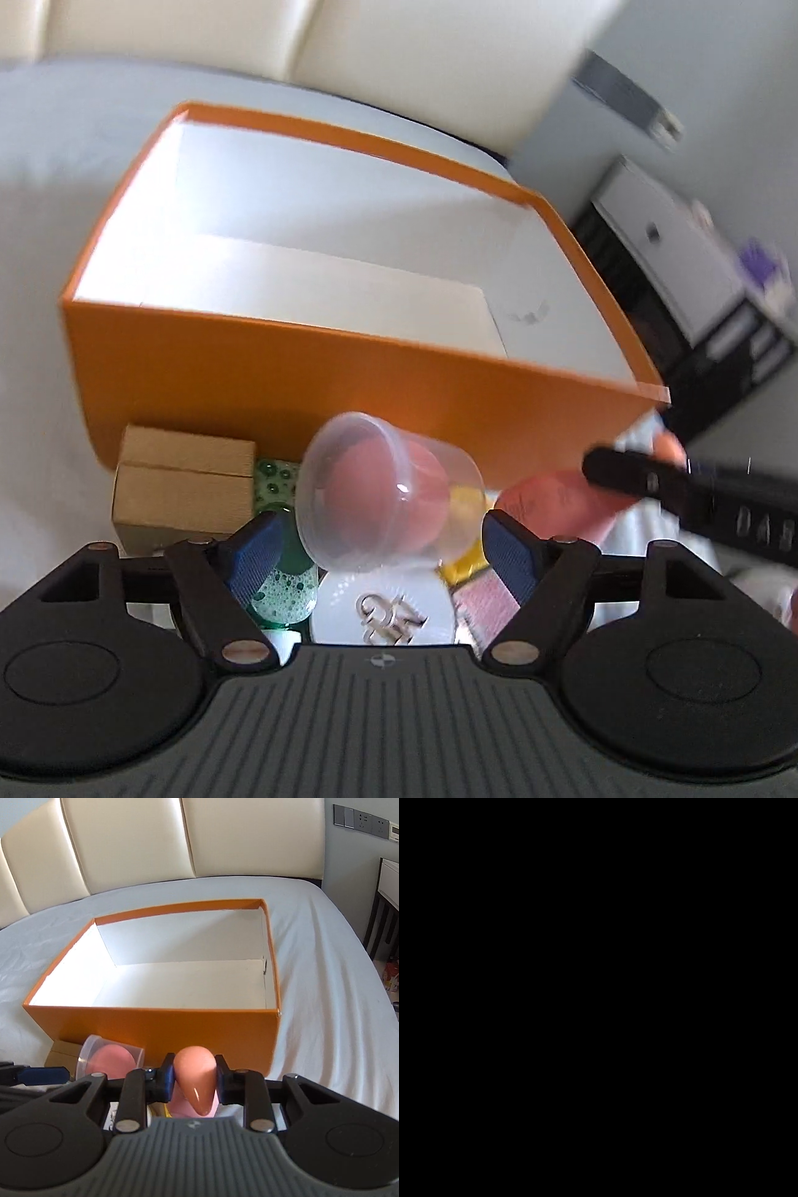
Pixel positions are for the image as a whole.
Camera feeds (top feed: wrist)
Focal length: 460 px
* **measured depth of the green bubbly bottle seen at x=287, y=583:** 171mm.
* **the white round lid seen at x=380, y=613 depth:** 191mm.
* **pixel x=713, y=442/the open orange box seen at x=281, y=362 farther from lens:** Pixel x=713, y=442.
